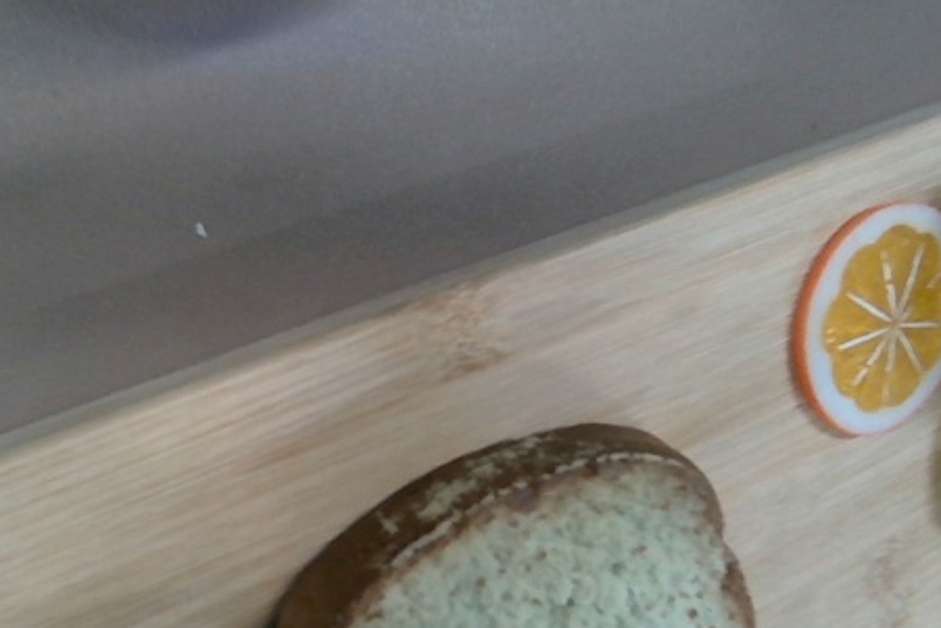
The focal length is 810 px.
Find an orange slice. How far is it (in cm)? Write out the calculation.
Location: (879, 320)
Edge pixels: (860, 433), (898, 205)
Span in the image = √((898 - 860)² + (433 - 205)²) = 231 px
True span ≈ 5.7 cm
Distance from the camera = focal length · true span / span in the image = 810 · 5.7 / 231 = 20.0 cm
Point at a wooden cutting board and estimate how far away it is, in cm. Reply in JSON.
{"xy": [128, 535], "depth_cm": 14.7}
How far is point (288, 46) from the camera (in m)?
0.149
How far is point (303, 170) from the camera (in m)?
0.155
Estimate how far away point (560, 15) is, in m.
0.167
